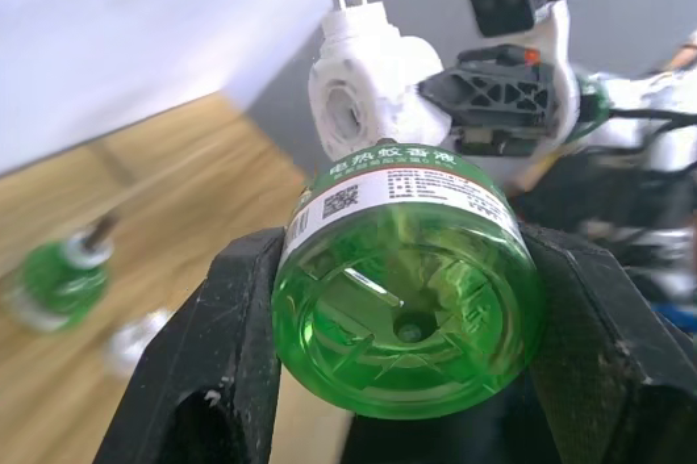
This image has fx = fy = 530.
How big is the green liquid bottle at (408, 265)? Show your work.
Physical span ≈ 4.7 cm
Endpoints: (408, 146), (408, 418)
Span in the image = 418 - 146 = 272 px
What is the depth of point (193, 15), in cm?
37.2
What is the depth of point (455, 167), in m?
0.089
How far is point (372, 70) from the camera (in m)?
0.220
